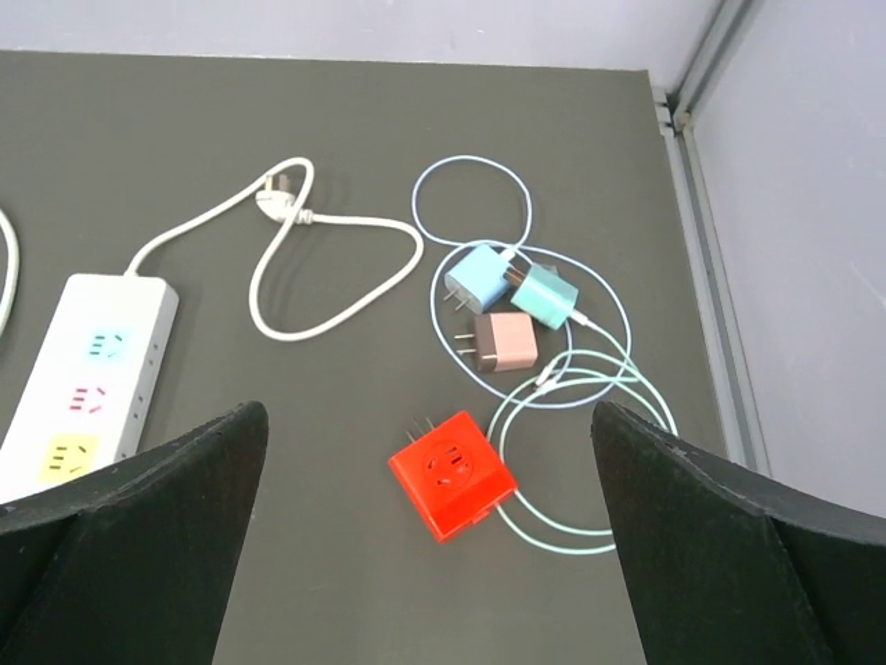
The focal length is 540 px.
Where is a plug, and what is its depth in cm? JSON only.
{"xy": [503, 335], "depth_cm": 41.1}
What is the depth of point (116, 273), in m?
0.456
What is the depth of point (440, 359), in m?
0.431
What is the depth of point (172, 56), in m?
0.569
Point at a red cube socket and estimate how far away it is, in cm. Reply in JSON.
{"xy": [450, 471], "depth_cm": 33.4}
